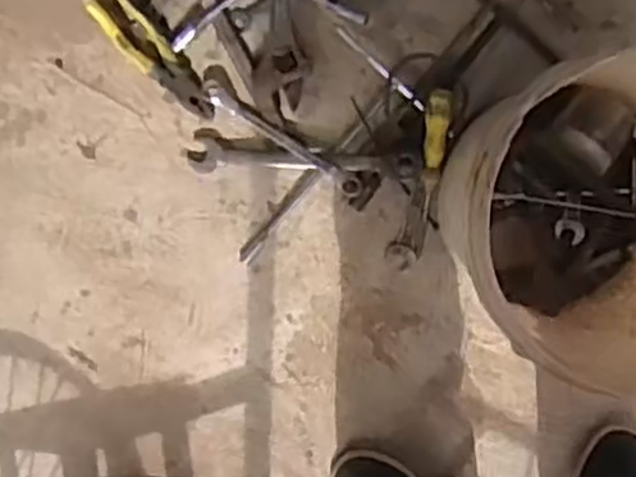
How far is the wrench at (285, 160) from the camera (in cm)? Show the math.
Edges: (185, 153), (417, 163)
Physical size across the view ≈ 28.0 cm
Size in the image = sqrt((417 - 185)^2 + (163 - 153)^2) = 232 px
Focal length ≈ 870 px
Distance = focal length * physical size / size in the image = 870 * 28.0 / 232 = 105.0 cm
